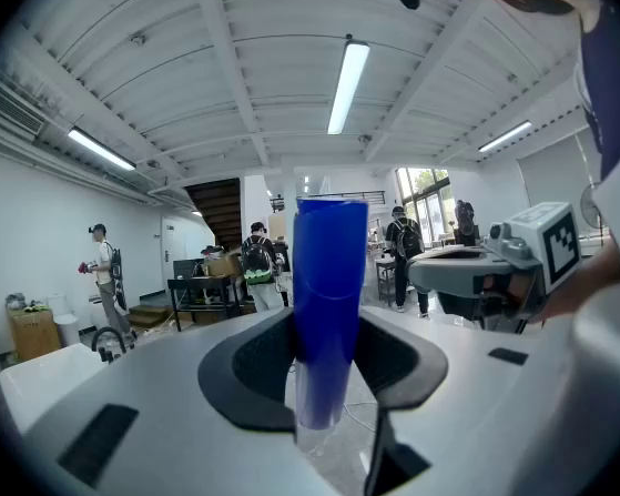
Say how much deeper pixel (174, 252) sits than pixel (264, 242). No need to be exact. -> 7ft
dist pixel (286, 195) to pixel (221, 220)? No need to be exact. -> 7ft
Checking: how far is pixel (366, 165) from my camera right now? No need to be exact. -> 9ft
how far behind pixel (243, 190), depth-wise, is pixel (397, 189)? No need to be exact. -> 12ft
